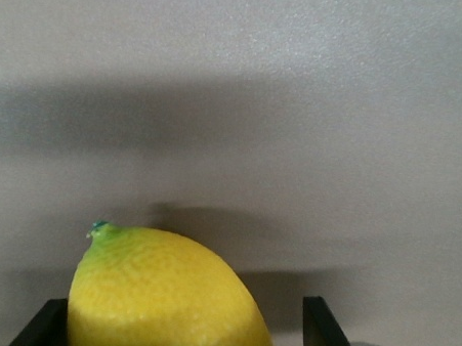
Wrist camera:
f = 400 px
(1) how far is the lemon at (x=165, y=316) away from the gripper tips
(in millimeters)
Solution: 48 mm
